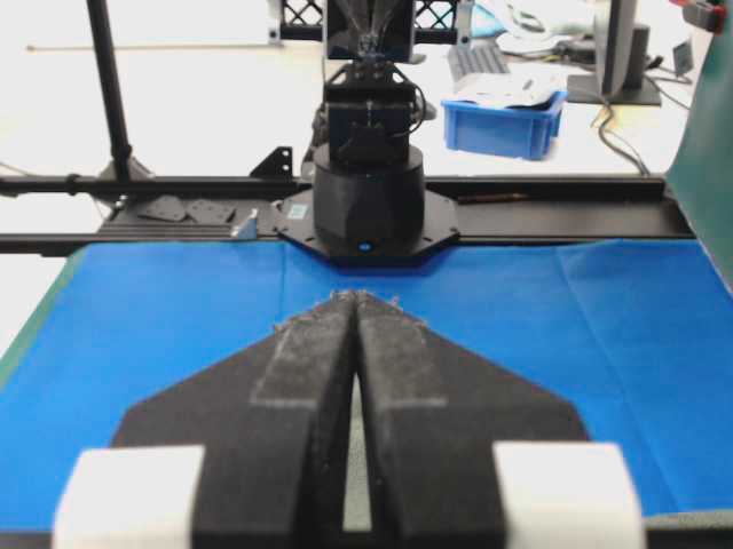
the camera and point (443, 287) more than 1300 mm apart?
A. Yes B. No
B.
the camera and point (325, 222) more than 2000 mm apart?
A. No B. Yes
A.
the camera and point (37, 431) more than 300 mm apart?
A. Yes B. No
A.
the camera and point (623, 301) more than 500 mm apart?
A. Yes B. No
A.
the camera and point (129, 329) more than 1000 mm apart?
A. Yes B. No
B.
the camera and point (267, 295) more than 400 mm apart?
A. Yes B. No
A.
